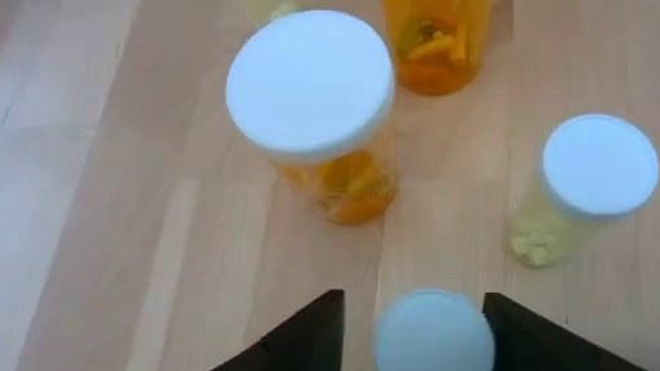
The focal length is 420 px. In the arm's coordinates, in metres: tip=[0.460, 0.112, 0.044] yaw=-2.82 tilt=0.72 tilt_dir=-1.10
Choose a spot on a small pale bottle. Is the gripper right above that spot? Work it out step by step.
Small pale bottle: at (435, 353)
Where the gripper would land: (416, 313)
Gap right in the picture ~ 0.004 m
Gap up in the picture ~ -0.012 m
Picture right, in the arm's axes = (cos(yaw), sin(yaw)) = (cos(-2.82), sin(-2.82)) = (-0.949, -0.316)
Picture up, in the arm's axes = (-sin(yaw), cos(yaw)) = (0.316, -0.949)
Move = gap right * picture right + gap up * picture up = 0.004 * (-0.949, -0.316) + (-0.012) * (0.316, -0.949) = (-0.008, 0.010) m
Target = tip + move = (0.460, 0.112) + (-0.008, 0.010) = (0.452, 0.122) m
Distance to move = sqrt((-0.008)**2 + 0.010**2) = 0.013 m
Lined up (within 0.02 m)? 0.013 < 0.02, so yes
